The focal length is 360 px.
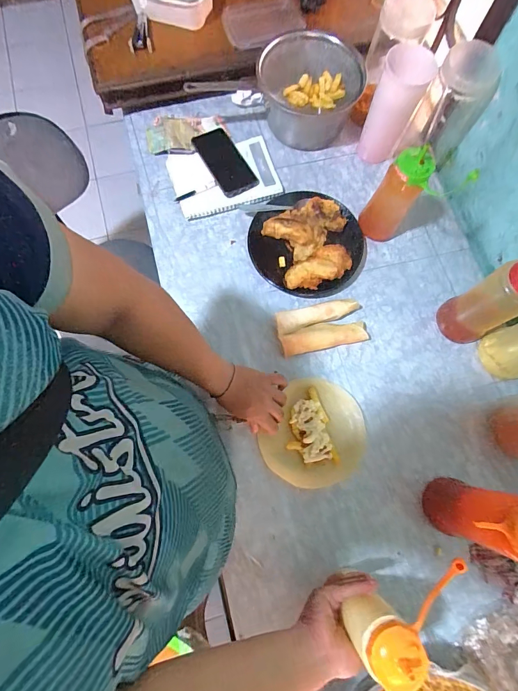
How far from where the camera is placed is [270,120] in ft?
2.432

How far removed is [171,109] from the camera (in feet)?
2.569

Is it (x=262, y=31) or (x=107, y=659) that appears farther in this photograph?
(x=262, y=31)

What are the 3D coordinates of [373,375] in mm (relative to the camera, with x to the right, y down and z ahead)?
(209, 56, 655)

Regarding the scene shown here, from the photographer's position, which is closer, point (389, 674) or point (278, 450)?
point (389, 674)

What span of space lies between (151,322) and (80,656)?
0.282 metres

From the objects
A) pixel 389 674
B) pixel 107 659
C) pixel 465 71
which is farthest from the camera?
pixel 465 71

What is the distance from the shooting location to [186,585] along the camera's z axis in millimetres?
363

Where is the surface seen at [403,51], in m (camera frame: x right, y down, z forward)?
(0.237, -0.480, 0.583)

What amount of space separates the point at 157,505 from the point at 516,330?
2.059ft

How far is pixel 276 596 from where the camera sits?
57.5 centimetres

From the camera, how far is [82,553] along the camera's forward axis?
0.649ft

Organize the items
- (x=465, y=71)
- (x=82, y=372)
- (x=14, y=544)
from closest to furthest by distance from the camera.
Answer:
(x=14, y=544)
(x=82, y=372)
(x=465, y=71)

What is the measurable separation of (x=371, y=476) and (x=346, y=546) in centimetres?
11.9

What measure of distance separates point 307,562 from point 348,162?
77.4cm

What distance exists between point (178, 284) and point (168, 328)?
29.4cm

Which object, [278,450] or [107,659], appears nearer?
[107,659]

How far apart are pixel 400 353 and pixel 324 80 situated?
1.842ft

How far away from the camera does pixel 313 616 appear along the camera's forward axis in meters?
0.430

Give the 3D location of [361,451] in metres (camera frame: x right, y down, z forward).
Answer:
(0.177, 0.183, 0.618)

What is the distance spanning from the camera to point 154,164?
0.746 m

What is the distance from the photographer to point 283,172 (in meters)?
0.747

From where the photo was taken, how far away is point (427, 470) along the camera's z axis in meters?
0.634
